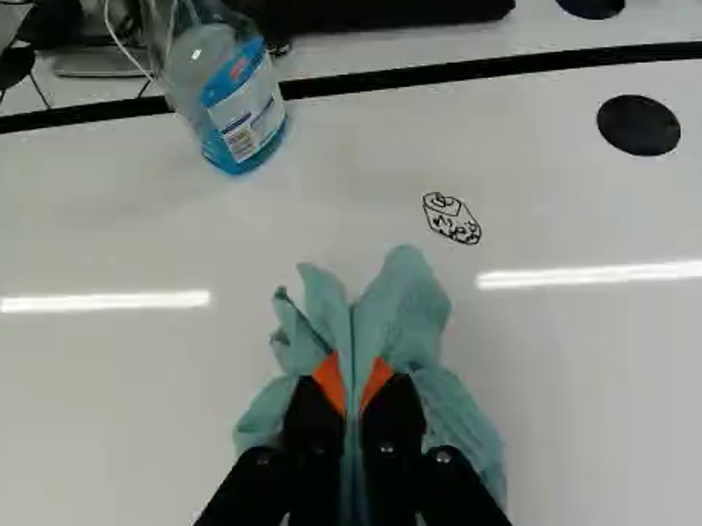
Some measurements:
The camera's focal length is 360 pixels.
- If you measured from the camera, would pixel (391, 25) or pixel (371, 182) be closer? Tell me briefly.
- Pixel (391, 25) and pixel (371, 182) differ in depth, and the closer of them is pixel (371, 182).
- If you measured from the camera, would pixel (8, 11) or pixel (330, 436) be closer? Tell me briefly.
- Pixel (8, 11) and pixel (330, 436) differ in depth, and the closer of them is pixel (330, 436).
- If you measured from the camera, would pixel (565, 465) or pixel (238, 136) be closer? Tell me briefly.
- Pixel (565, 465) and pixel (238, 136) differ in depth, and the closer of them is pixel (565, 465).
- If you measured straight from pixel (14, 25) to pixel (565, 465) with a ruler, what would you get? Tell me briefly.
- Measured point to point, pixel (14, 25) and pixel (565, 465) are 902 mm apart.
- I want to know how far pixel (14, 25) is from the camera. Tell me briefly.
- In camera coordinates, pixel (14, 25) has a depth of 561 mm.
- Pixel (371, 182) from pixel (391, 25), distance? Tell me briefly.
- The vector from pixel (371, 182) to pixel (391, 25) has a length of 242 mm.
